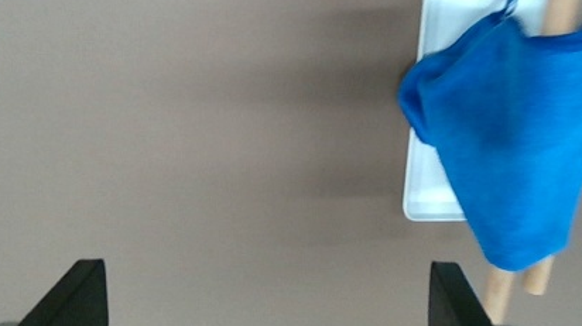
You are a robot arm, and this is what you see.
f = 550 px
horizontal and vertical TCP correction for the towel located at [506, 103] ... right by 12.9 cm, then up by 4.0 cm
